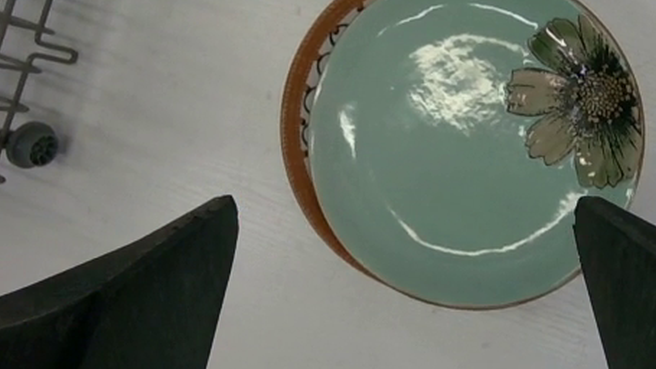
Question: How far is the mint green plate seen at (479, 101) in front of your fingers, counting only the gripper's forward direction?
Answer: 0.146 meters.

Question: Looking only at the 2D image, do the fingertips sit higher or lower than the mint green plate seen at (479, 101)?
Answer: Lower.

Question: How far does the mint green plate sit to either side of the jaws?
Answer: 0.043 meters right.

